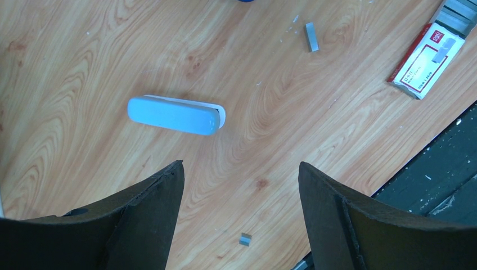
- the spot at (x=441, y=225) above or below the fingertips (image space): below
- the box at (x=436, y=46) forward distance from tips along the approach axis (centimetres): 14.7
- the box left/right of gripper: right
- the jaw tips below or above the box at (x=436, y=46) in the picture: below
